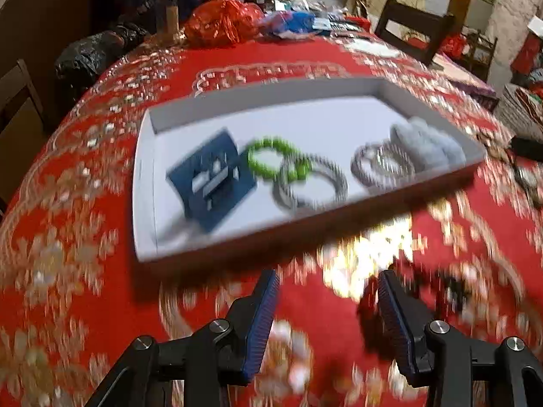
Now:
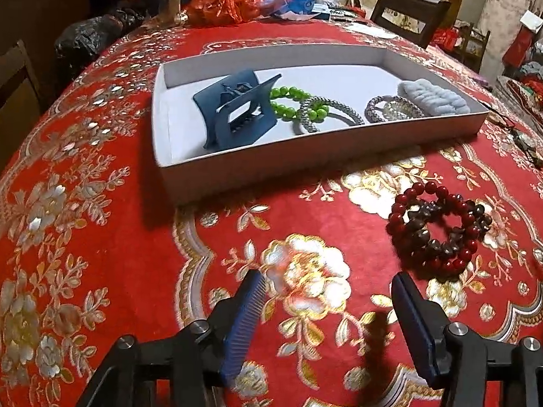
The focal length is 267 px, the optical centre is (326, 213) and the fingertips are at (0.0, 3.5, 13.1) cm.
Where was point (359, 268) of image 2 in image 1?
[324, 354]
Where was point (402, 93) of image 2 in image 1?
[394, 138]
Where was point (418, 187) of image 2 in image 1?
[395, 263]
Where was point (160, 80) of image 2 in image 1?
[146, 129]
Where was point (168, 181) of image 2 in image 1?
[149, 264]
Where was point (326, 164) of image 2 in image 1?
[303, 236]
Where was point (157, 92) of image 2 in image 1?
[141, 149]
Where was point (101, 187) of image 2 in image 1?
[94, 252]
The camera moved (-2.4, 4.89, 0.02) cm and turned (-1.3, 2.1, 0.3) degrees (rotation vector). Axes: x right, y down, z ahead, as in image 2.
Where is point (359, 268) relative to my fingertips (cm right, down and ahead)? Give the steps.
Same point in image 1: (324, 354)
Lens distortion: too large to triangulate
Depth ≈ 14.3 cm
Right of the camera = (x - centre x) · depth / focal length = (359 - 326) · 14.3 / 267 = 1.8 cm
Down from the camera = (y - centre y) · depth / focal length = (268 - 213) · 14.3 / 267 = 2.9 cm
From the fingertips = (right, down, depth) - fingertips = (1.8, 2.9, 14.3) - (0.0, 3.5, 13.1) = (1.8, -0.6, 1.2) cm
If I closed now, would that point be between the fingertips? maybe
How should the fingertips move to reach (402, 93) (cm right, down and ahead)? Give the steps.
Same point in image 1: (394, 138)
Lens distortion: too large to triangulate
Depth ≈ 27.8 cm
Right of the camera ≈ 8.9 cm
Down from the camera ≈ -13.9 cm
From the fingertips = (right, down, depth) - fingertips = (8.9, -13.9, 27.8) - (0.0, 3.5, 13.1) = (8.9, -17.4, 14.7) cm
If I closed now, would that point be between the fingertips? no
